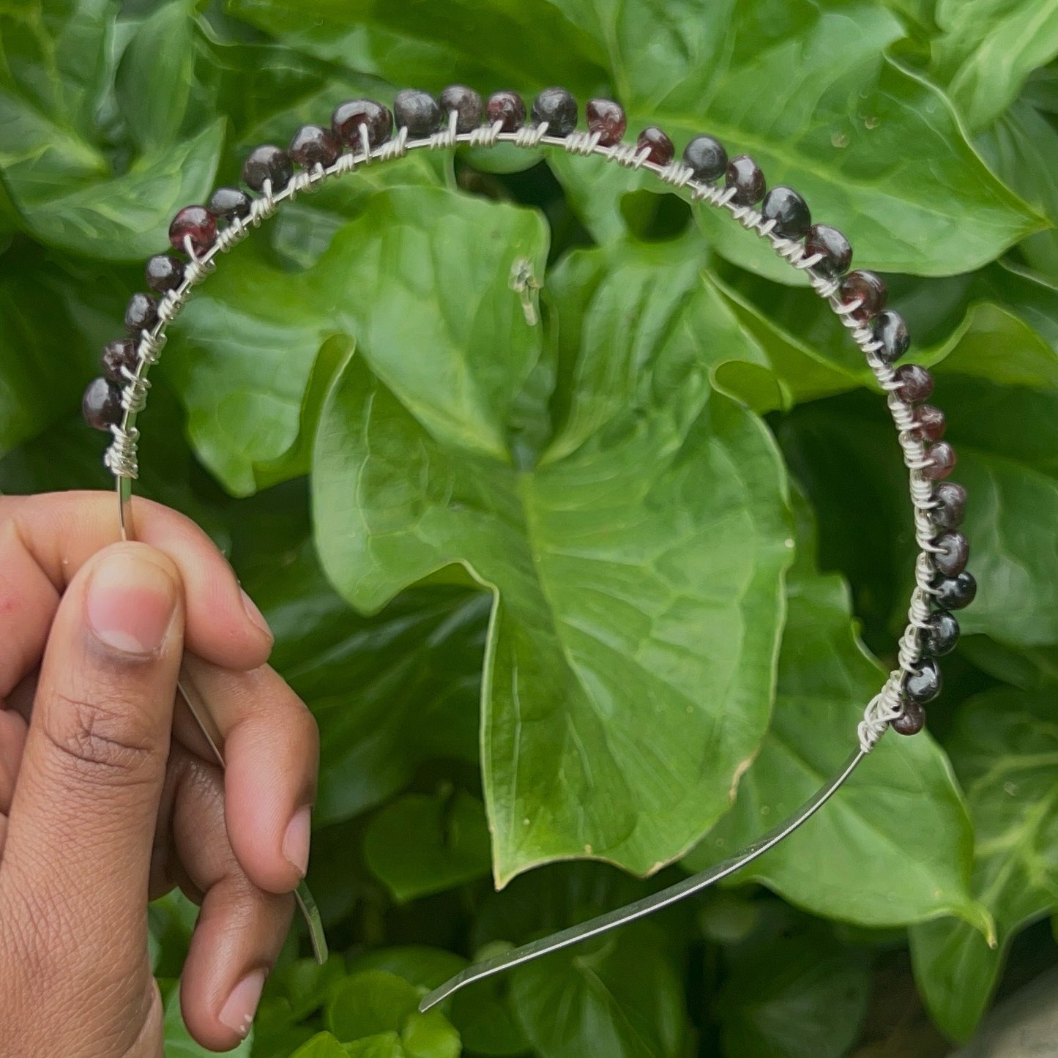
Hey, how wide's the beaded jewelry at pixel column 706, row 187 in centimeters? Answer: 13.2
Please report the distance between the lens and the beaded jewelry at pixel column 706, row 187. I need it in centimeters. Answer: 24.7
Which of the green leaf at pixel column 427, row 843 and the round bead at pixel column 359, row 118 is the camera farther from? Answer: green leaf
